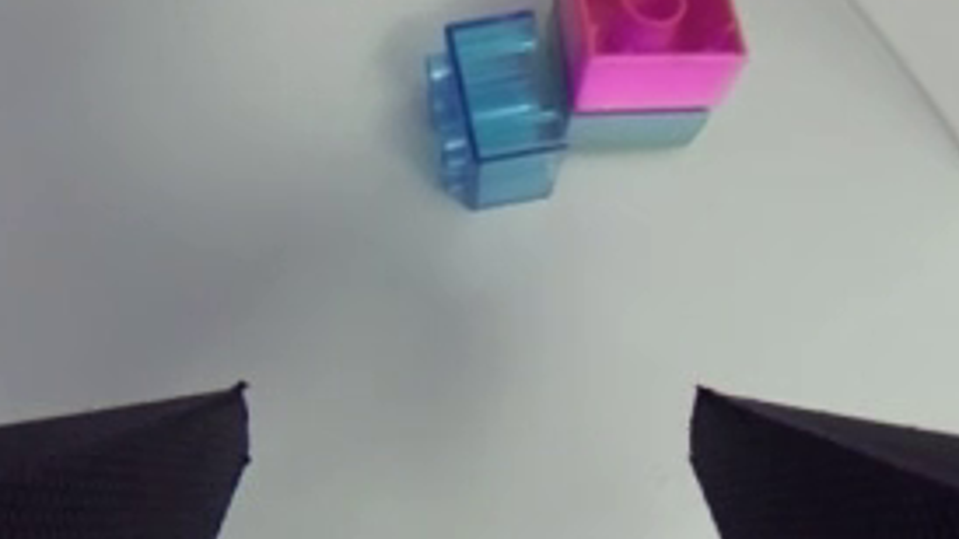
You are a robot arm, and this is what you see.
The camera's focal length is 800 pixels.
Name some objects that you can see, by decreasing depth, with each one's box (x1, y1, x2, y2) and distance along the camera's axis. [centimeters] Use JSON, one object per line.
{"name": "blue translucent toy block", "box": [567, 108, 710, 150], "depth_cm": 17.1}
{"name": "blue translucent toy block", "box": [427, 10, 567, 210], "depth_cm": 15.8}

